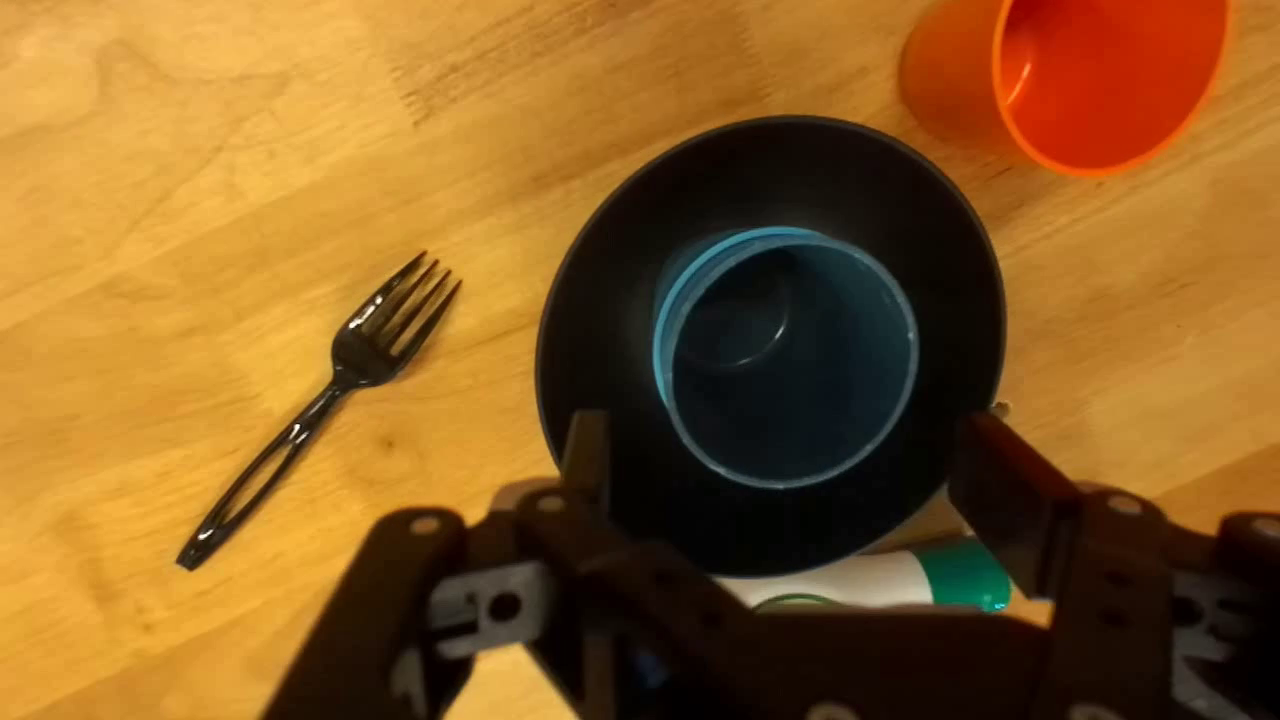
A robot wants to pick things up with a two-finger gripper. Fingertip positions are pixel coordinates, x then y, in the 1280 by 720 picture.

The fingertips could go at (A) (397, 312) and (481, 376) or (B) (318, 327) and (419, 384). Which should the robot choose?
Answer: B

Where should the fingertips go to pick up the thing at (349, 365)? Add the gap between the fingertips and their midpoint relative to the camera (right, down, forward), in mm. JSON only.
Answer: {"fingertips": [[313, 318], [415, 395]], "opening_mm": 51, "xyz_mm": [-115, -3, 305]}

